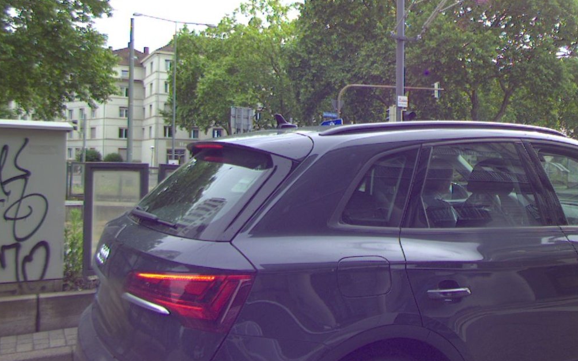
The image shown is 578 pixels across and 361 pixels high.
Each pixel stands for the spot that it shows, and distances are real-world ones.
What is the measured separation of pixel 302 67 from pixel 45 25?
62.5ft

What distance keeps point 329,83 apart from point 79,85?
977 inches

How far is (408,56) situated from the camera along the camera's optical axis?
118 feet

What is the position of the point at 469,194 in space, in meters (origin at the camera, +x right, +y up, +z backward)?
(0.99, -0.08, -3.01)

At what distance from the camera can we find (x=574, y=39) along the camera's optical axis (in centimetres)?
4625

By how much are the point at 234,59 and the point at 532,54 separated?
106ft

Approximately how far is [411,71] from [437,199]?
3550cm

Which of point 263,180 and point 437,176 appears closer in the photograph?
point 263,180

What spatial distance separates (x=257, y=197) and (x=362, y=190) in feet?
1.76

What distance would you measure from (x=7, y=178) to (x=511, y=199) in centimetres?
352

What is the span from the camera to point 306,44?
44983mm

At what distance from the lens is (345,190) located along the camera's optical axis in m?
2.26

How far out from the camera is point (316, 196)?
2.19 meters

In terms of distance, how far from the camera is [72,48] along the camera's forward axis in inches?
1284

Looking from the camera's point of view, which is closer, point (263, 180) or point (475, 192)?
point (263, 180)

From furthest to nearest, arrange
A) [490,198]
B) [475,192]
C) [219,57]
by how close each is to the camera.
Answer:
1. [219,57]
2. [475,192]
3. [490,198]

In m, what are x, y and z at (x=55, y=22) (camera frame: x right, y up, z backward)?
(-12.47, 8.25, -31.79)

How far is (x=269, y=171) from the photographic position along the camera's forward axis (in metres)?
2.30

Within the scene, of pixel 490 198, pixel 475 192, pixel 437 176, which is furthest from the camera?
pixel 437 176

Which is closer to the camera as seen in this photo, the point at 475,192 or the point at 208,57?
the point at 475,192

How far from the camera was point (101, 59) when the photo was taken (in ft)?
117

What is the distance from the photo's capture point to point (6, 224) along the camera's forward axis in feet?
14.4

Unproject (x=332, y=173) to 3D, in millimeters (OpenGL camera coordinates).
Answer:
(179, 30, -2251)
